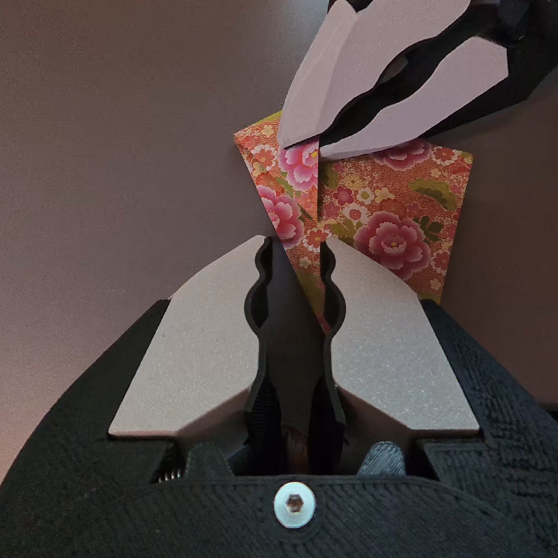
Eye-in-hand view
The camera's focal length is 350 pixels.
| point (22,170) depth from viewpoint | 14.5 centimetres. |
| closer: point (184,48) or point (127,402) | Point (127,402). |
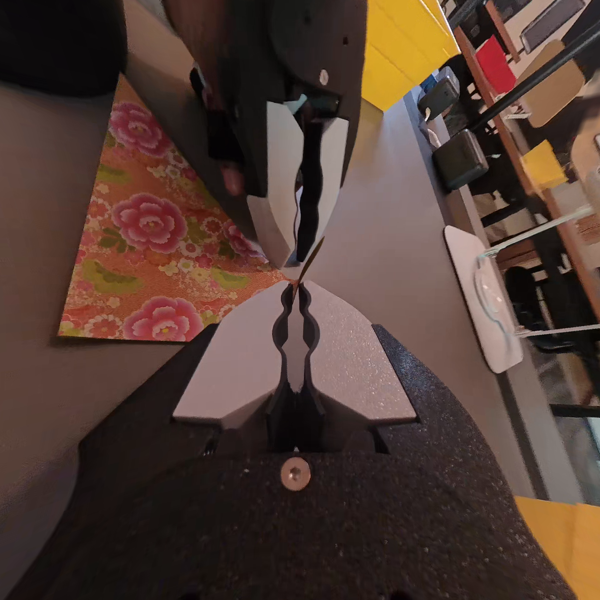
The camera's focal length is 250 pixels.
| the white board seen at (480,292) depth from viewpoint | 38.2 centimetres. |
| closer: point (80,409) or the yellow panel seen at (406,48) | Point (80,409). |
